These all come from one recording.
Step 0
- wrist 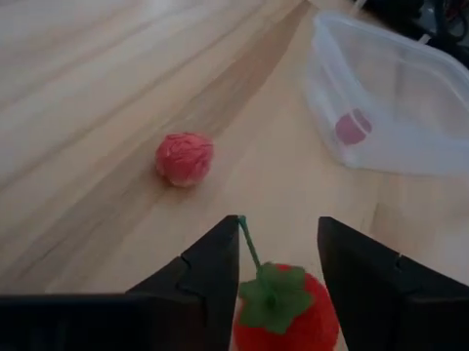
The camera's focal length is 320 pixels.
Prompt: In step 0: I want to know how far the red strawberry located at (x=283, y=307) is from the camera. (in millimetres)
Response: around 104 mm

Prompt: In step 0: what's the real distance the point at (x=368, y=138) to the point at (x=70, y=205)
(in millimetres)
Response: around 161 mm

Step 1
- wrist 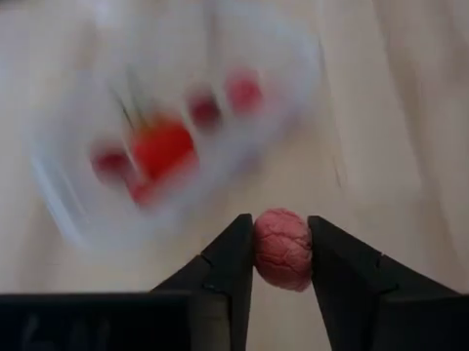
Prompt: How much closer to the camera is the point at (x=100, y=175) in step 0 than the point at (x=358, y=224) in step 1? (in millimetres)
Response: 26 mm

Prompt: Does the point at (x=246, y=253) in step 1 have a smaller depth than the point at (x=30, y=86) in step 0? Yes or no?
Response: yes

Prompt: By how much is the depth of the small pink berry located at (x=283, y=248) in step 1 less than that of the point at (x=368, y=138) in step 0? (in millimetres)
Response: 91 mm

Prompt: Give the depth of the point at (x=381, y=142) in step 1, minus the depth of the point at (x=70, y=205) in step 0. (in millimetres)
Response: 55 mm

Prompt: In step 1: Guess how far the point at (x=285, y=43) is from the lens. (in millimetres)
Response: around 248 mm

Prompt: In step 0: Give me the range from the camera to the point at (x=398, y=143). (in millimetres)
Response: around 185 mm

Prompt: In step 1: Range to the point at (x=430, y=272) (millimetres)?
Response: around 153 mm

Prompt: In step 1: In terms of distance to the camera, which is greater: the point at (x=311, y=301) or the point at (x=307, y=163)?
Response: the point at (x=307, y=163)

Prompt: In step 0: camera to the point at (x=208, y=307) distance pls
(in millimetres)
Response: around 63 mm

